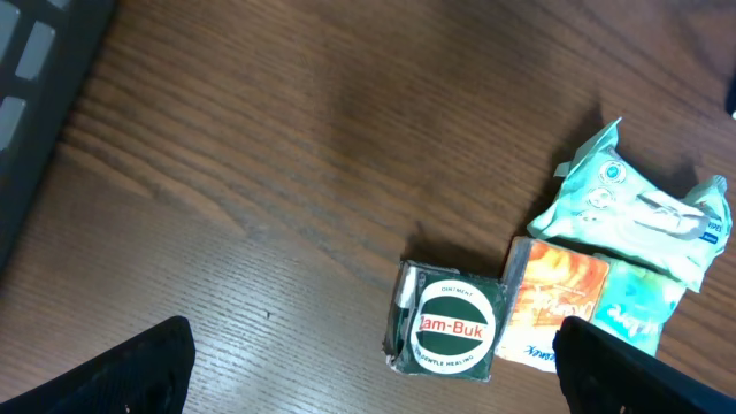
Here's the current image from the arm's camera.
(1) How wide is the green Zam-Buk box at pixel (449, 315) where the fingers would close on it?
a. 7 centimetres
b. 11 centimetres
Solution: a. 7 centimetres
(2) the depth at the small teal packet at pixel (642, 293)?
a. 22 centimetres
b. 11 centimetres
Solution: a. 22 centimetres
